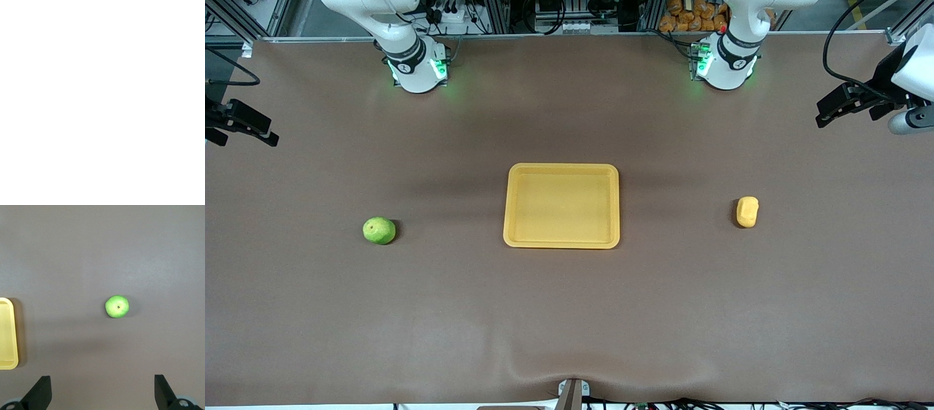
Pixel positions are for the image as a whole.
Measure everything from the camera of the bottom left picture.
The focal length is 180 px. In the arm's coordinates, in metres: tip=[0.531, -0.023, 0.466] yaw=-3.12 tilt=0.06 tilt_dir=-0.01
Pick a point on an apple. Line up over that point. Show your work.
Apple: pixel (117, 306)
Going straight down, the gripper lands at: (117, 316)
Gap right in the picture: about 0.003 m
Gap up in the picture: about 0.038 m
Picture right, in the arm's axes = (cos(yaw), sin(yaw)) = (cos(-3.12), sin(-3.12)) = (-1.000, -0.022)
Picture up, in the arm's axes = (-sin(yaw), cos(yaw)) = (0.022, -1.000)
Move = gap right * picture right + gap up * picture up = 0.003 * (-1.000, -0.022) + 0.038 * (0.022, -1.000) = (-0.002, -0.038) m
Target = tip + move = (0.531, -0.023) + (-0.002, -0.038) = (0.529, -0.061) m
Distance to move = sqrt((-0.002)^2 + (-0.038)^2) = 0.038 m
Lined up already (within 0.02 m)? 0.038 >= 0.02, so no
